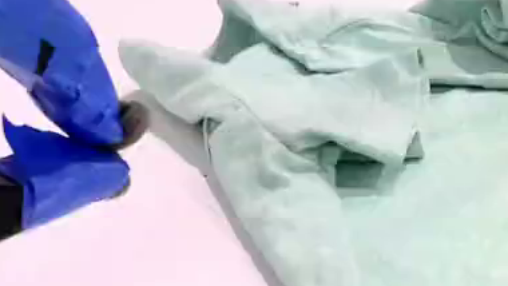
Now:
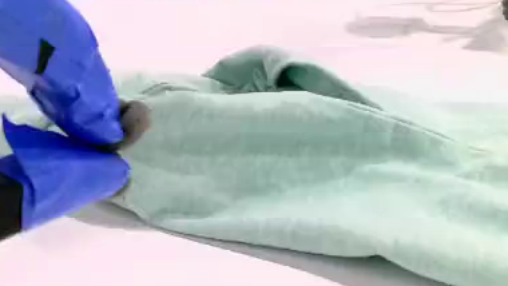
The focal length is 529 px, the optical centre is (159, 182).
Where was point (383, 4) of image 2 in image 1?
out of view
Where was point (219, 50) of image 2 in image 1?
out of view
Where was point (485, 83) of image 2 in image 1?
out of view
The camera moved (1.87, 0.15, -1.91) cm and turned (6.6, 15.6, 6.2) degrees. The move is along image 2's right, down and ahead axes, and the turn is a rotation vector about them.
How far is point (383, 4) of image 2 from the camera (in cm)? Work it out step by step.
Match in image 1: out of view, so can't triangulate
Estimated depth ≈ 34.3 cm
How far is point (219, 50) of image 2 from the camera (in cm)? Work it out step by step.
Match in image 1: out of view, so can't triangulate
Estimated depth ≈ 32.0 cm
